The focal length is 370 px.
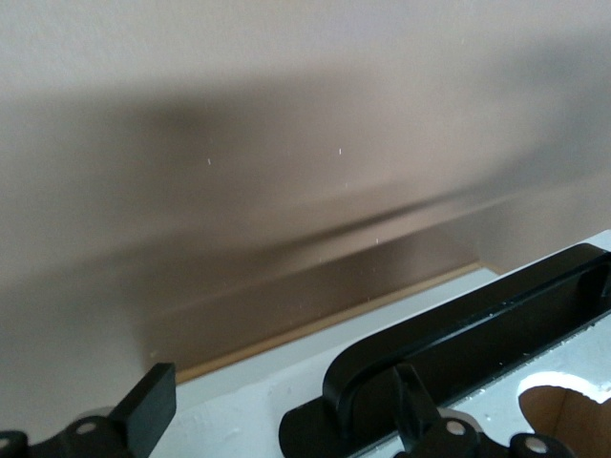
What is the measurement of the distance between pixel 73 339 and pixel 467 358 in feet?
0.802

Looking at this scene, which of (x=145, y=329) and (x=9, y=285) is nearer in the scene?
(x=9, y=285)

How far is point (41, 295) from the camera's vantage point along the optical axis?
0.736ft

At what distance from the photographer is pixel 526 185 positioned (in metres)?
0.393

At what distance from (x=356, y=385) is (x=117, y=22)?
21.2 cm

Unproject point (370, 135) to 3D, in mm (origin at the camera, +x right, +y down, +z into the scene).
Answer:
(48, -75, 282)

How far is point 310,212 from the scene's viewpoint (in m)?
0.287

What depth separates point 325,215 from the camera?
29.3 centimetres

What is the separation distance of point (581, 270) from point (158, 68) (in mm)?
254

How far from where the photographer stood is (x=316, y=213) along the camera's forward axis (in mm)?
290

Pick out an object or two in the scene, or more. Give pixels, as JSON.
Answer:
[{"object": "white panel", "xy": [239, 415]}, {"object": "handle", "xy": [477, 329]}]

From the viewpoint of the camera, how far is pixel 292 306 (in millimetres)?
321

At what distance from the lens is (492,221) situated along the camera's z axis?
0.393 metres

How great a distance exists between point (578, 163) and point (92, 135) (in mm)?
481

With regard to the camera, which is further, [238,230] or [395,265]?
[395,265]

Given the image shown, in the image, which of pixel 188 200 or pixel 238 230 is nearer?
pixel 188 200

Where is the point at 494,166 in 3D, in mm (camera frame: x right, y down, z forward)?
(181, -65, 359)

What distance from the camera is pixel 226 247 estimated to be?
26.8 centimetres
